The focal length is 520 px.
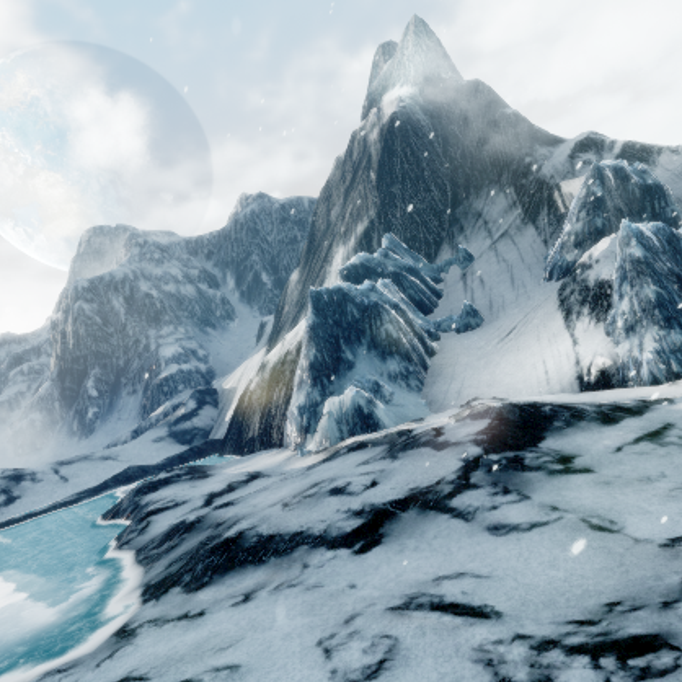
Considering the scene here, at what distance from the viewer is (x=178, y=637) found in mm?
7087

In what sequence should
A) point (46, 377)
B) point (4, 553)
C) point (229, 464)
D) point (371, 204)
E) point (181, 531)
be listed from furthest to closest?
point (46, 377) > point (371, 204) > point (229, 464) > point (4, 553) > point (181, 531)

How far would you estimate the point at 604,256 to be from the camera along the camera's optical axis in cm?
2372

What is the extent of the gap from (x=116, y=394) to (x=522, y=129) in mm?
48514

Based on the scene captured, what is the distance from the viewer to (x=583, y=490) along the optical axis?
333 inches

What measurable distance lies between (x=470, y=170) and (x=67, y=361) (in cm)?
5063

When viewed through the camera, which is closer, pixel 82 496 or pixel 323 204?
pixel 82 496

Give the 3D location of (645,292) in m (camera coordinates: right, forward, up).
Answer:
(11.18, 19.36, 1.69)

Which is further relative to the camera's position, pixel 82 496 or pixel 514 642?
pixel 82 496

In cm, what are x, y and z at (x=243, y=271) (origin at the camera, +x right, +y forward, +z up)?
(-1373, 7600, 943)

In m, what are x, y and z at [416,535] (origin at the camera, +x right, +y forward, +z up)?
(1.27, 8.36, -3.27)

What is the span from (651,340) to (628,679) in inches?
665

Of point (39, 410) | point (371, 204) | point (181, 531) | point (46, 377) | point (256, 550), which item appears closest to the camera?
point (256, 550)

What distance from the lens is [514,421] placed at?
1246 cm

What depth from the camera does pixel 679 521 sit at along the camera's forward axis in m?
6.46

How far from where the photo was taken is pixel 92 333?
63802mm

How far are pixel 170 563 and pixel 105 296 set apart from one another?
206 ft

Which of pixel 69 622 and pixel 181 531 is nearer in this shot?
pixel 69 622

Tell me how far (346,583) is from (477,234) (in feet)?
111

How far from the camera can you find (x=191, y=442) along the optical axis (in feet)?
134

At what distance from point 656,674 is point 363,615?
3395 mm

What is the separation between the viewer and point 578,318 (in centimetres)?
2206

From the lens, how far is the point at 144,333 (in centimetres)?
6440
